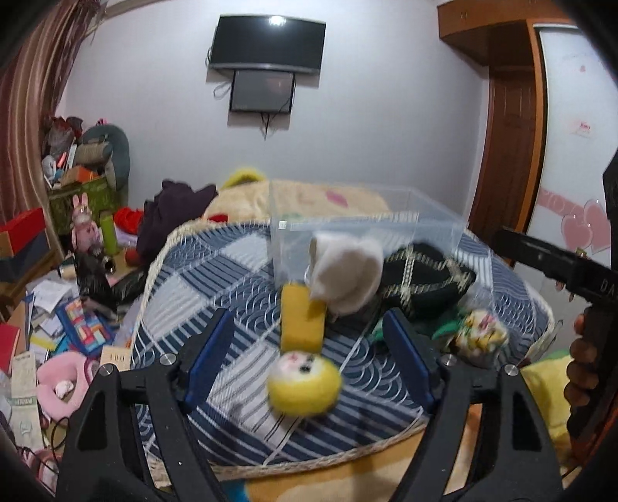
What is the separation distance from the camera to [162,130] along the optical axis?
122.8 cm

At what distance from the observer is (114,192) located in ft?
3.847

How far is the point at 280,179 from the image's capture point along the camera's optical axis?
1606mm

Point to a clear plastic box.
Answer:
(348,220)

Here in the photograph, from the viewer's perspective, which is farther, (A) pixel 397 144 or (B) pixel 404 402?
(A) pixel 397 144

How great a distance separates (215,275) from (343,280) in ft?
0.536

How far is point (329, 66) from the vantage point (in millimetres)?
1284

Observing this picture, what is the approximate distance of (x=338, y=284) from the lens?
18.3cm

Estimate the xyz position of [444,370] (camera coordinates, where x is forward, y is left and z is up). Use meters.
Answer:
(0.064, -0.046, -0.041)

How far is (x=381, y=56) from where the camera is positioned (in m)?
1.291

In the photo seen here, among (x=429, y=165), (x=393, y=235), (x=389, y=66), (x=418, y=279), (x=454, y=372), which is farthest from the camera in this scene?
(x=429, y=165)

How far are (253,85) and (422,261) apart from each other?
150.7 centimetres

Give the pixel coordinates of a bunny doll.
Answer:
(83, 228)

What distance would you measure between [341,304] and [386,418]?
10.1cm

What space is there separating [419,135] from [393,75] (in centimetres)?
54.2

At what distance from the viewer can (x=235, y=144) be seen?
55.94 inches

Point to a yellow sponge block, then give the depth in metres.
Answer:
(302, 319), 0.180 metres

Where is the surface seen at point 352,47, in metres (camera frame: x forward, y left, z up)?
(1.229, -0.314, 1.462)

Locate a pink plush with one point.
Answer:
(64, 382)

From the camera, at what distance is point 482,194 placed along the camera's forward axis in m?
1.864

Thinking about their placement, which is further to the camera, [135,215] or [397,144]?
[397,144]

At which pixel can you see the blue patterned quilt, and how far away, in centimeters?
[216,278], 26.4 centimeters
